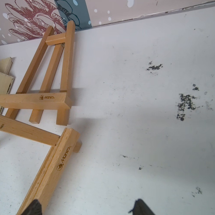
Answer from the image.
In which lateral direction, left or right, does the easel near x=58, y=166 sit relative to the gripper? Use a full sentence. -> The lateral correction needed for the easel near x=58, y=166 is to the left.
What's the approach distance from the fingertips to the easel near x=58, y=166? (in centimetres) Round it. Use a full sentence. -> Depth-wise, along the approach, the easel near x=58, y=166 lies in front of the fingers by 10 cm.
